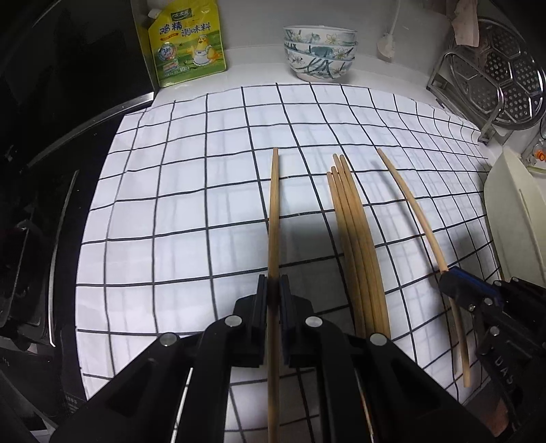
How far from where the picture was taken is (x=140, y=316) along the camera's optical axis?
0.122 metres

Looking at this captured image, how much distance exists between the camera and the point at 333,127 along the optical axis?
218mm

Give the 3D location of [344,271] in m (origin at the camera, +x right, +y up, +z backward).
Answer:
(0.053, -0.032, -0.146)

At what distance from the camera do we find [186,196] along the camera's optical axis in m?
0.169

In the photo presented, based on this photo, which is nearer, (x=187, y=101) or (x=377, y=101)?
(x=187, y=101)

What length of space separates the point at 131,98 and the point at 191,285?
340mm

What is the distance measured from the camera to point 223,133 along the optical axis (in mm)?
204

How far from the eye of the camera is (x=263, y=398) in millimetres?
104

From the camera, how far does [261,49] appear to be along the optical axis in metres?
0.285

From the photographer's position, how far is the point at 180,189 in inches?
6.76

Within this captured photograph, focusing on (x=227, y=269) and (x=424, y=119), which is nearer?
(x=227, y=269)

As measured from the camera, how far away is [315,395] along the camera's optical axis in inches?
4.17

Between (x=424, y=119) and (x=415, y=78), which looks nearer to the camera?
(x=424, y=119)

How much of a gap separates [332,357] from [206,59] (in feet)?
1.361

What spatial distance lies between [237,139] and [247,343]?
19.1cm

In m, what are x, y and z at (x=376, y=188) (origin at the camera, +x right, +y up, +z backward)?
(0.101, 0.039, -0.182)

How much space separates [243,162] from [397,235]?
0.510 ft

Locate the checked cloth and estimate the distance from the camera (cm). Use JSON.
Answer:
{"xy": [171, 204], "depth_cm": 16.5}
